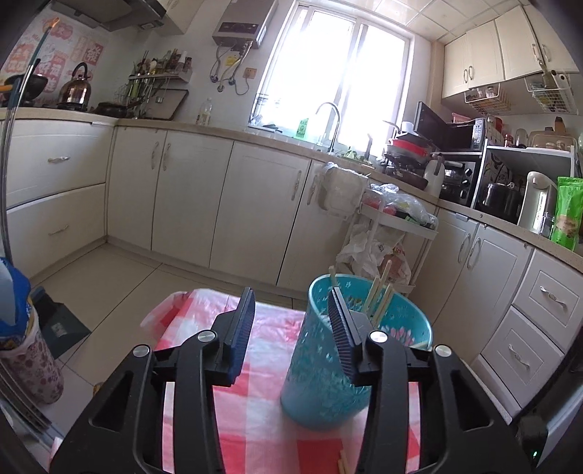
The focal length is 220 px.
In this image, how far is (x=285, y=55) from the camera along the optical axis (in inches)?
52.57

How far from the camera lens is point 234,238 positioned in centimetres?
110.3

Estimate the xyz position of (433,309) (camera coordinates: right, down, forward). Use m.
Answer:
(0.711, 0.356, 0.907)

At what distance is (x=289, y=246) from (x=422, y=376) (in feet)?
3.463

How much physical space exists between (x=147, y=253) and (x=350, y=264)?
1.109 metres

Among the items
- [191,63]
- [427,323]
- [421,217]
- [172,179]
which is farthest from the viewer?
[191,63]

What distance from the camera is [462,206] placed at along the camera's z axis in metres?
0.858

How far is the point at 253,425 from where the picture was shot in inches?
7.06

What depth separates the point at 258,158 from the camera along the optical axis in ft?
3.236

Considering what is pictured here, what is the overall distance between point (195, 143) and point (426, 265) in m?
1.344

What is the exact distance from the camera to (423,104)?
1133 mm

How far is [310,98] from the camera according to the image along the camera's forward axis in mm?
1448

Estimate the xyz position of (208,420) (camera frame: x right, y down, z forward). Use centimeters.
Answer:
(-2.1, 4.8, 4.1)

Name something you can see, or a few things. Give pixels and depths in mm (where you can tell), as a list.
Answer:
- teal cut-out plastic bin (328, 371): 155 mm
- red-and-white checked tablecloth (254, 430)

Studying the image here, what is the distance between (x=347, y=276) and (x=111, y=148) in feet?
4.539

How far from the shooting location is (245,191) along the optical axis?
103.1 cm

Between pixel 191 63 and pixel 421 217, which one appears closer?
pixel 421 217
